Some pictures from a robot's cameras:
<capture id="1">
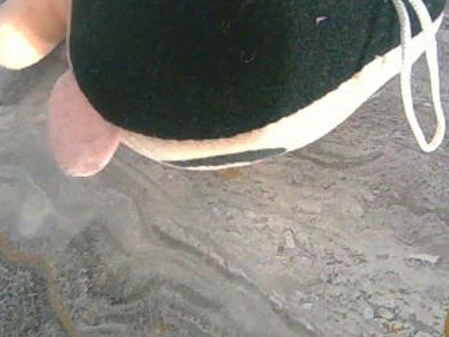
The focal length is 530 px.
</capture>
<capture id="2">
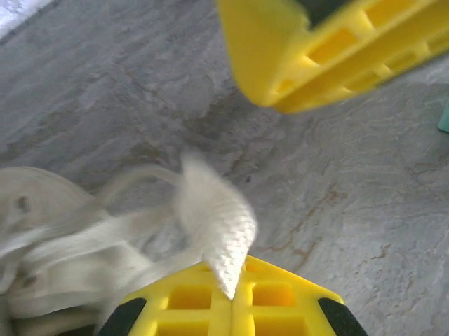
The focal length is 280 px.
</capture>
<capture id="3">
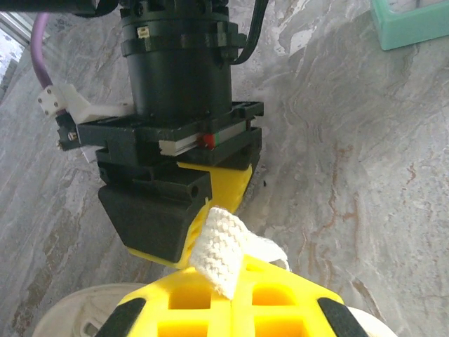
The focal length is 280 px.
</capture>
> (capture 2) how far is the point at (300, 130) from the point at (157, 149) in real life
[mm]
131 mm
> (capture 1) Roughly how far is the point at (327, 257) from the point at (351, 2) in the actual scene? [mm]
86 mm
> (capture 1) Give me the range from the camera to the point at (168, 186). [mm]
181 mm
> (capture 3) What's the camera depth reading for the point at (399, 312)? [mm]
163 mm
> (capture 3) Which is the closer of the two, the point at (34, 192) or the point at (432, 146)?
the point at (432, 146)
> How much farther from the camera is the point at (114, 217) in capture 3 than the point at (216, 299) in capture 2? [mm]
90 mm
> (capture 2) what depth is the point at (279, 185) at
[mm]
214 mm
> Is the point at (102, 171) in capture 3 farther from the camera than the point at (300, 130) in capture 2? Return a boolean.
false
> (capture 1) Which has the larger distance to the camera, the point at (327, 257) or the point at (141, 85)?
the point at (327, 257)
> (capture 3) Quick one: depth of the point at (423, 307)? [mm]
160 mm
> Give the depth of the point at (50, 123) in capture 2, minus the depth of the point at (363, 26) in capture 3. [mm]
41 mm
